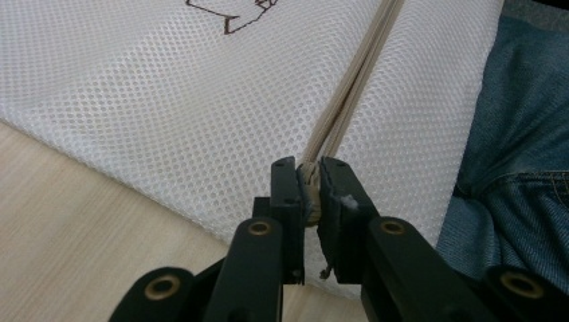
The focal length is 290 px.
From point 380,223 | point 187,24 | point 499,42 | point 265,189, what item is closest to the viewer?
point 380,223

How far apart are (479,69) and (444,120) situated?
0.05 m

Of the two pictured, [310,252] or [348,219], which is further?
[310,252]

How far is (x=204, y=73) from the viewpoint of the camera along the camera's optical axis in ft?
0.57

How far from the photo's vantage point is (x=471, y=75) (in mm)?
183

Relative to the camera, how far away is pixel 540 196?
0.659 ft

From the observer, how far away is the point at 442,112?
171mm

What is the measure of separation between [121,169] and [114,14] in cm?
11.7

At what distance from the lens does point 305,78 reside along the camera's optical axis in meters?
0.17

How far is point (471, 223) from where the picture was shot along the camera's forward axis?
0.711ft

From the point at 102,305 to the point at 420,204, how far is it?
15.7cm

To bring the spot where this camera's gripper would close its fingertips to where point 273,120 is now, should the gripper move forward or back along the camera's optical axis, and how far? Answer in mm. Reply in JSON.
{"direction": "forward", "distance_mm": 47}

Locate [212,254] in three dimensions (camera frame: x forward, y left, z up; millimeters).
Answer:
(139, 34, -45)

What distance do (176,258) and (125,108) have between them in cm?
8.8

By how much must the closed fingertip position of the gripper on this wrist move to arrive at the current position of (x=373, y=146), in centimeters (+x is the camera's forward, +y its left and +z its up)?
(4.0, -3.7, 1.4)

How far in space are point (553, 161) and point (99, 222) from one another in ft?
0.99

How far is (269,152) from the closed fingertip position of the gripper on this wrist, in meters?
0.04

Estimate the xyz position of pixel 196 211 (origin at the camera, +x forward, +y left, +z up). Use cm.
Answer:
(14.1, 4.2, -2.5)

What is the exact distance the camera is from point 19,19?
0.615 ft

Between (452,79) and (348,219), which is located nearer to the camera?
(348,219)

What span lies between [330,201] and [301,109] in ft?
0.29

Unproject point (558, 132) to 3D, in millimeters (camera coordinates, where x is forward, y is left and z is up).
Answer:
(227, -218, 22)

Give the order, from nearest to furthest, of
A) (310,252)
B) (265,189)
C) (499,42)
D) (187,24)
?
(310,252) < (265,189) < (187,24) < (499,42)

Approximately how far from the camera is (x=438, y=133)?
0.17 meters

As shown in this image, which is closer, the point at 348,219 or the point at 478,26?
the point at 348,219

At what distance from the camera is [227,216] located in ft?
0.46

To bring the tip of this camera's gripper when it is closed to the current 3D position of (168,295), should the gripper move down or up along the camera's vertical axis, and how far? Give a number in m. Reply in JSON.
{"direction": "down", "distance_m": 0.019}
